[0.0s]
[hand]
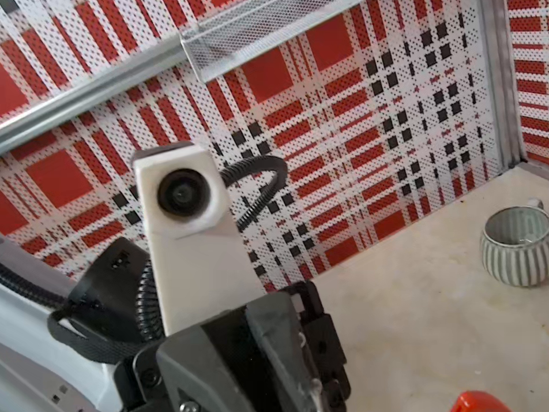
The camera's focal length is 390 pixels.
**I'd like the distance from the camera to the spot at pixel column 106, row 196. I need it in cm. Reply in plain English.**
About 69.1 cm from the camera.

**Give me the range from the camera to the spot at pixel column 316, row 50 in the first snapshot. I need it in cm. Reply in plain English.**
66.1 cm or so.

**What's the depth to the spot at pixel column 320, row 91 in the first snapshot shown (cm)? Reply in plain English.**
68.6 cm from the camera.

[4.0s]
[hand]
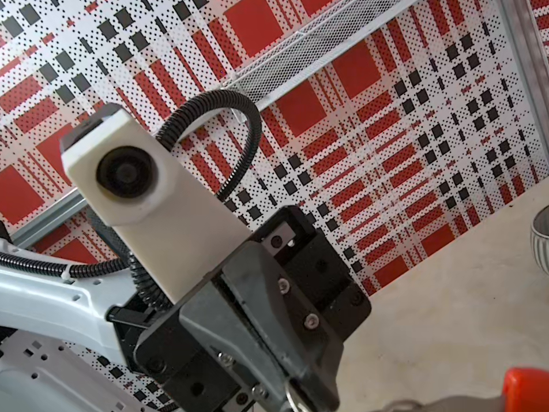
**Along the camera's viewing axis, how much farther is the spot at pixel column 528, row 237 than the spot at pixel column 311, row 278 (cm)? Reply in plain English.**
38.3 cm.

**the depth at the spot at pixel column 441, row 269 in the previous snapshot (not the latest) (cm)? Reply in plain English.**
59.9 cm or so.

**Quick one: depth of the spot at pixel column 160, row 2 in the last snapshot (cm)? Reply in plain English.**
It's 64.5 cm away.

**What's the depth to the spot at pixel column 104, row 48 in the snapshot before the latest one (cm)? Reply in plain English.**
About 61.3 cm from the camera.

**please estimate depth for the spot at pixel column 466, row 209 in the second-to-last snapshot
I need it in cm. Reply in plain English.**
Around 68.6 cm.

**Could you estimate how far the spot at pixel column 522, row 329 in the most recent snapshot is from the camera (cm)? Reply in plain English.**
Close to 45.2 cm.

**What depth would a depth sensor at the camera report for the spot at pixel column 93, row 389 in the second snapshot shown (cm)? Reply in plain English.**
Around 43.5 cm.

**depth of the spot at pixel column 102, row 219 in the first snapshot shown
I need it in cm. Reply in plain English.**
70.3 cm from the camera.

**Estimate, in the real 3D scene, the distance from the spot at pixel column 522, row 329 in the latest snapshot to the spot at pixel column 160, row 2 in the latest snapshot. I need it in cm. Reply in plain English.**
Estimated: 68.1 cm.

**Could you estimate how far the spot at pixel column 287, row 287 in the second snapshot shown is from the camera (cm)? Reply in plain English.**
Maybe 16.5 cm.

